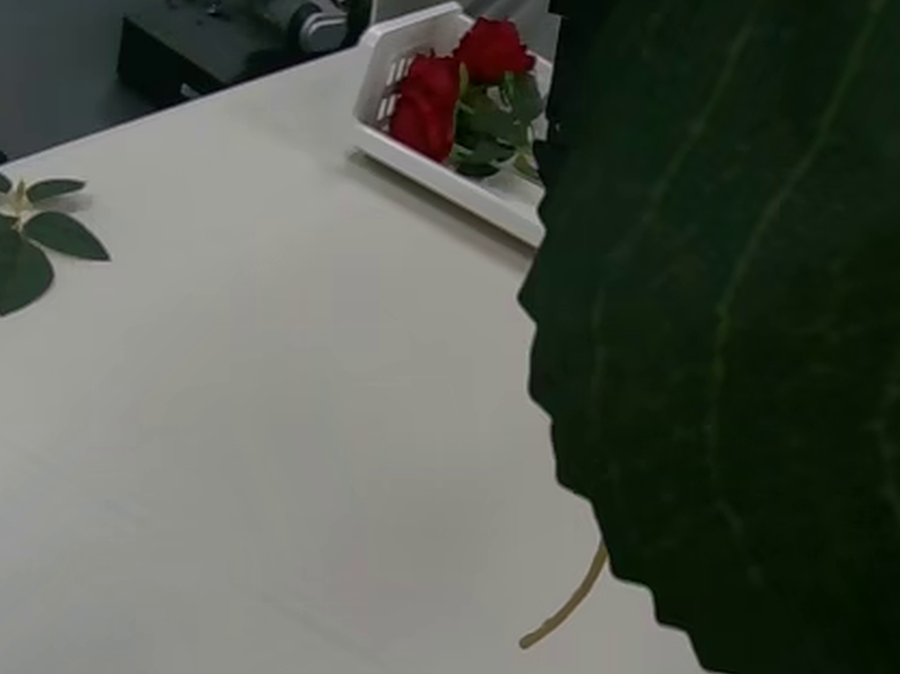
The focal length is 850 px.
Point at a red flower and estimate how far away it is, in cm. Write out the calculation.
Location: (486, 50)
Edge pixels: (467, 66), (519, 36)
Size in pixels = sqrt((519 - 467)^2 + (66 - 36)^2) = 60 px
Real size ≈ 6.3 cm
Depth = focal length * real size / size in pixels = 850 * 6.3 / 60 = 89.2 cm
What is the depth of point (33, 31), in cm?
234.1
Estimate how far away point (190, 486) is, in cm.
47.3
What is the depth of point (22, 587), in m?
0.392
